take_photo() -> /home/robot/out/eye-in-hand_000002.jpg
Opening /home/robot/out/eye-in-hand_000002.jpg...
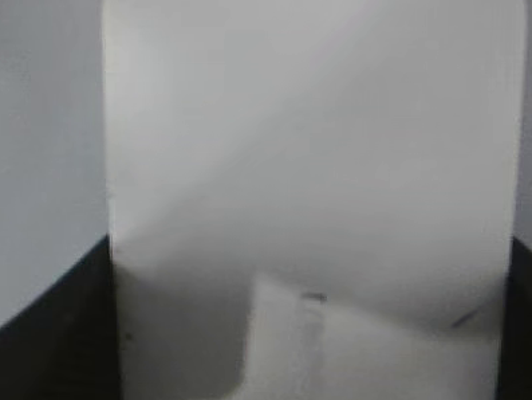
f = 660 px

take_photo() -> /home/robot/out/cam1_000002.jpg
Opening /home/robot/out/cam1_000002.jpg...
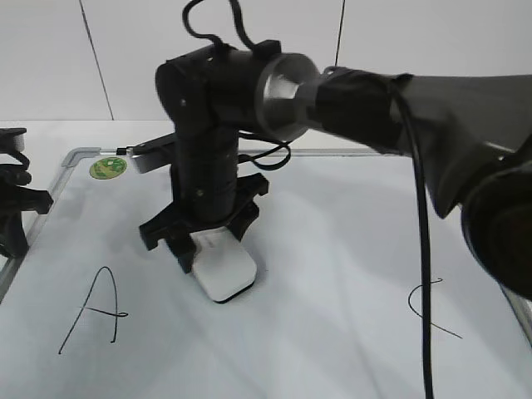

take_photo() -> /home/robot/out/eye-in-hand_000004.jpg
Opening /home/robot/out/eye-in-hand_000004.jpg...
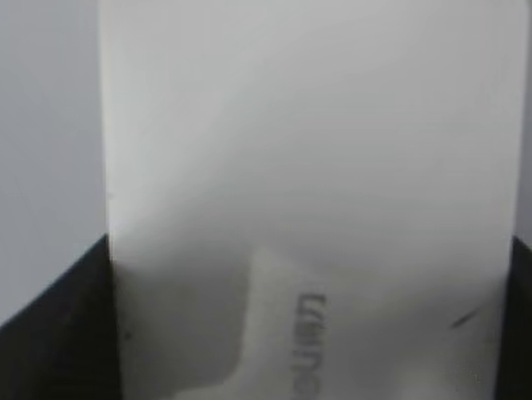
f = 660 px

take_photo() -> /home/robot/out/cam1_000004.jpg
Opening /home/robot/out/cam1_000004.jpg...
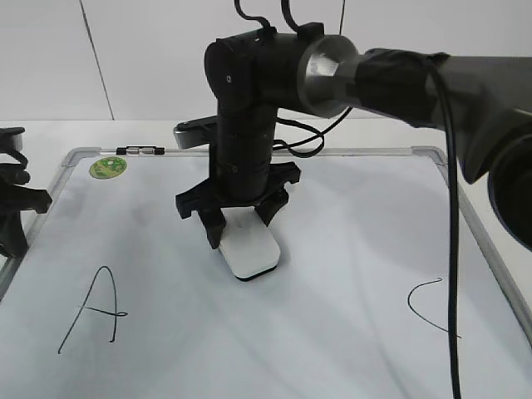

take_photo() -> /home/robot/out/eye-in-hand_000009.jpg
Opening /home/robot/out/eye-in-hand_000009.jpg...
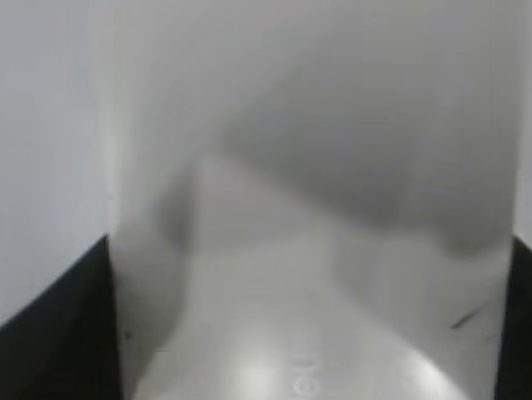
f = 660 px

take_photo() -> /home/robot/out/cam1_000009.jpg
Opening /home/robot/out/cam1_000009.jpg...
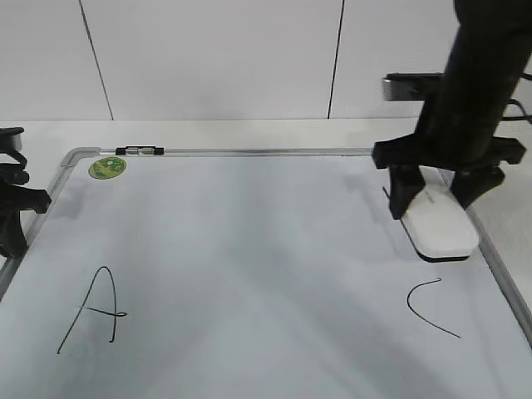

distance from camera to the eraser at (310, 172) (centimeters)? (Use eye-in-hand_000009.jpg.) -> 9.5 centimeters
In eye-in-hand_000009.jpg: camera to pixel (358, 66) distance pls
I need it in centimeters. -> 9.0 centimeters
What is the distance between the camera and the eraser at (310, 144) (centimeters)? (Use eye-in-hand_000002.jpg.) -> 9.4 centimeters
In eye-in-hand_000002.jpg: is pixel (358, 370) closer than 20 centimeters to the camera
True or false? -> true
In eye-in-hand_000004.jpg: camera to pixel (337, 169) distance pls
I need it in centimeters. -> 9.5 centimeters
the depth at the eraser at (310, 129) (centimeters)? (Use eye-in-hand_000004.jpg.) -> 9.3 centimeters
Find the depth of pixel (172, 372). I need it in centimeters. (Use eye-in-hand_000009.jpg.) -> 10.8 centimeters
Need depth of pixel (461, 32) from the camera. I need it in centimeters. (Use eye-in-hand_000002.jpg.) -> 8.7 centimeters
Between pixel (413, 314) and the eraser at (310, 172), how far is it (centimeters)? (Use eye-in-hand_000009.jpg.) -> 2.7 centimeters
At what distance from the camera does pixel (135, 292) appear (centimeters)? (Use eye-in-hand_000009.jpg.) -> 10.5 centimeters
